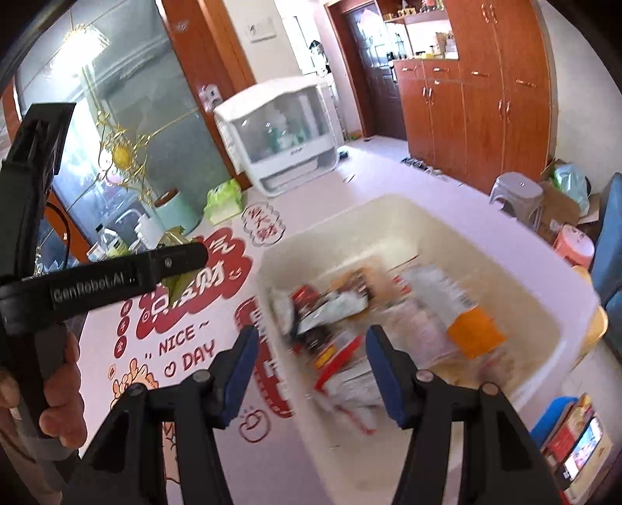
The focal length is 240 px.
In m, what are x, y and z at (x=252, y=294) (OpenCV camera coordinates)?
(-0.100, 0.046, 0.392)

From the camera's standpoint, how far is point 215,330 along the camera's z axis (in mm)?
360

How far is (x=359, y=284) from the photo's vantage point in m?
0.285

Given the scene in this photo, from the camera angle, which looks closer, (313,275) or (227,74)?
(313,275)

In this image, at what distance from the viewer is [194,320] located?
38.8 cm

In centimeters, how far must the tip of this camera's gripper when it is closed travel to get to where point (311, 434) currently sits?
9.9

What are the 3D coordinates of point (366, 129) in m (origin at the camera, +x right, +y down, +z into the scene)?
(0.752, -1.918, 2.848)

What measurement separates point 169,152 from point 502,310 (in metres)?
0.871

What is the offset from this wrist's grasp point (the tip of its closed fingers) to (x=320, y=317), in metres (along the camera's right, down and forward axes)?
(0.009, 0.018, 0.125)

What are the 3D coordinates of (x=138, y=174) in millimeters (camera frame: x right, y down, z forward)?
(-549, -296, 565)

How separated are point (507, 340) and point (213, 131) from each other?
840 mm

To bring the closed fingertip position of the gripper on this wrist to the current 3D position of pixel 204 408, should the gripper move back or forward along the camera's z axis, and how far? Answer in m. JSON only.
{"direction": "back", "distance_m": 0.065}

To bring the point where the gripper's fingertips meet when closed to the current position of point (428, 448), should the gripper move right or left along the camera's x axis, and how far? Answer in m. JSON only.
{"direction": "right", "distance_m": 0.031}

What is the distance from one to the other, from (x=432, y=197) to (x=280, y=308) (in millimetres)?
381

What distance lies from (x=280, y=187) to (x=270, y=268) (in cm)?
36.1

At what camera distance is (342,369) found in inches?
8.65

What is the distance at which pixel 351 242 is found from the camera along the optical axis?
0.358m

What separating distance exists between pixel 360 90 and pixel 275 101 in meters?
2.858

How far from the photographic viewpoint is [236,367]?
8.8 centimetres

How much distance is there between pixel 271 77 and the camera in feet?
1.812

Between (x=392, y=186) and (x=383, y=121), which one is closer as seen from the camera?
(x=392, y=186)

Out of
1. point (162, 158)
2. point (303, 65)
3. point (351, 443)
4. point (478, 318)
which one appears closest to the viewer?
point (478, 318)

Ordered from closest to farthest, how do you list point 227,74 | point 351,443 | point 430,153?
point 351,443 → point 227,74 → point 430,153

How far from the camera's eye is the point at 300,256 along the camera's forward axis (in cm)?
34.0

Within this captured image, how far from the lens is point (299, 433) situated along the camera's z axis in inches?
8.63

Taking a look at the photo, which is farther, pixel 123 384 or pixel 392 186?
pixel 392 186

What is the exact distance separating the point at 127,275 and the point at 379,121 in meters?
3.448
